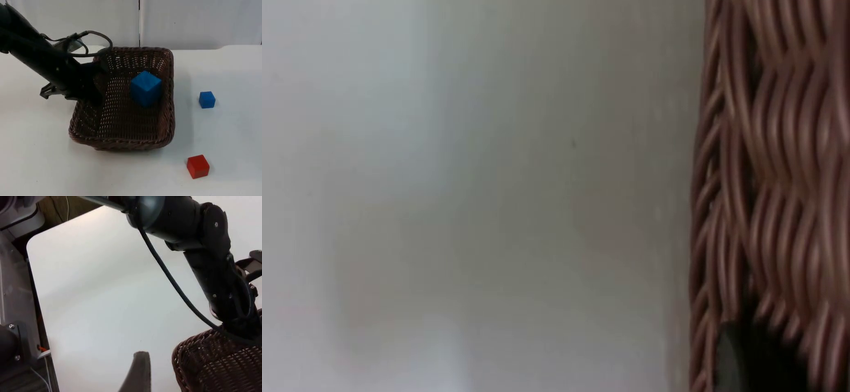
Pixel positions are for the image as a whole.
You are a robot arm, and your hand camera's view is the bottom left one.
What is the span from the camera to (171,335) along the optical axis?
516 millimetres

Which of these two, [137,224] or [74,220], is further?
[74,220]

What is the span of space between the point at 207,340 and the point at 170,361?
97 millimetres

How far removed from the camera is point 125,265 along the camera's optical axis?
0.618 metres

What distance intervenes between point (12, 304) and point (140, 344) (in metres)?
0.951

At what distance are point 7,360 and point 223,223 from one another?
42.3 cm

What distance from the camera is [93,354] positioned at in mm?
524

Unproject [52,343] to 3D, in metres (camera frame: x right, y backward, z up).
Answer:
(-0.171, -0.552, -0.094)

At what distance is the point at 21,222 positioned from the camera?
61.28 inches

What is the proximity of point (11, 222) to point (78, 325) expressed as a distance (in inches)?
49.50

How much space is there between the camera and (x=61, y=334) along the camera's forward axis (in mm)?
559

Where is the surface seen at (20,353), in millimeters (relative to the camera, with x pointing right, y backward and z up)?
(-205, -467, -97)

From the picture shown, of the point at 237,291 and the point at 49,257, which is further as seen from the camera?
the point at 49,257

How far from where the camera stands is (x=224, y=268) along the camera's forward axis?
1.067ft

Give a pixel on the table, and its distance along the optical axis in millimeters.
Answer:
(102, 286), 601 millimeters

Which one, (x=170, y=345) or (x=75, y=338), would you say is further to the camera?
(x=75, y=338)

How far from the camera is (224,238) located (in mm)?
305

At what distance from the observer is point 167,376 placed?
0.479 meters
